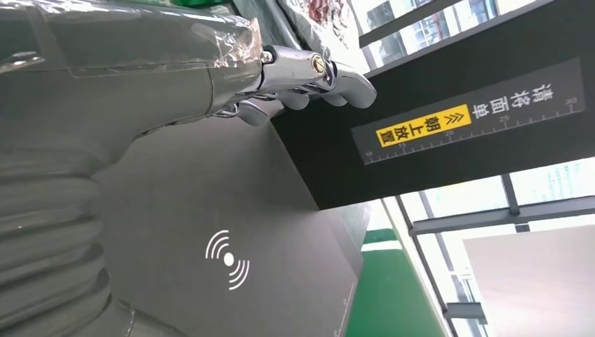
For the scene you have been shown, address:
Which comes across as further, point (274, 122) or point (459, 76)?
point (274, 122)

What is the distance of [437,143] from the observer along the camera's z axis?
33.2cm

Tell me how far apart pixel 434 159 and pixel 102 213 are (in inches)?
12.68

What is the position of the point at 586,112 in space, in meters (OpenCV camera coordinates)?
(0.260, -0.051, 0.269)

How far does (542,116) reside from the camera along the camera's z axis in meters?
0.28

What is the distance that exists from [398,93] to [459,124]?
0.07 meters

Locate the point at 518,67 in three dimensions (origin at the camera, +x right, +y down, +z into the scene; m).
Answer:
(0.199, -0.092, 0.270)

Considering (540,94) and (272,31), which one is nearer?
(540,94)

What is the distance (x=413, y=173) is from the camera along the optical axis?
36.1cm

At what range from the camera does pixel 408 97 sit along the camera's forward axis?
0.32 m

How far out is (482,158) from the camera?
1.056 feet

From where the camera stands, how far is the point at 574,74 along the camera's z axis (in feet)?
0.85

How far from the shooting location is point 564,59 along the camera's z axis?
25.6 centimetres

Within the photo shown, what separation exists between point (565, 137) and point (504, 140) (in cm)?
4.9

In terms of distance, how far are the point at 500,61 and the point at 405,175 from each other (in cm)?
15.1

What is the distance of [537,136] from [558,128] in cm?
1.7

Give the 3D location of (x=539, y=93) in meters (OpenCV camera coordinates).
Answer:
(0.221, -0.070, 0.275)

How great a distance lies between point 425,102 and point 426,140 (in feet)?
0.14

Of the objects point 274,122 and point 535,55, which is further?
point 274,122

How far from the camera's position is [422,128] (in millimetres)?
330

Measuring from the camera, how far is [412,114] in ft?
1.07
